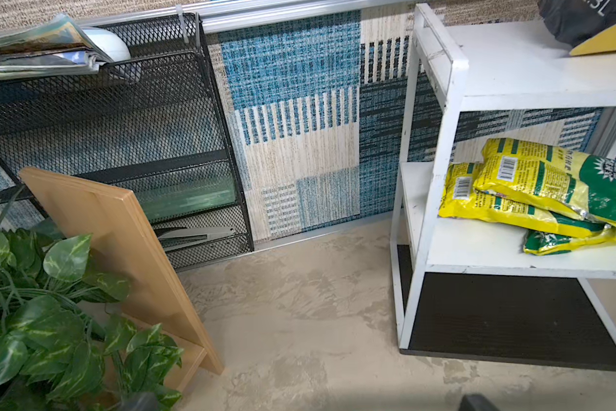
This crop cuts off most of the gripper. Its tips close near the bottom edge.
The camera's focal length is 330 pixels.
In this wrist-cam shot, is the bag near 582,186 on the left or the right side of the fingers?
right
How far back from the lens is the wooden stand near 93,208 (millimeters)? Leave out the unit.
310
Depth reading at the bag near 582,186 (millimeters)? Leave out the unit.
330
The gripper needs to line up with the wooden stand near 93,208; what side-to-side move does that take (millimeters)? Leave out the unit. Count left as positive.
204
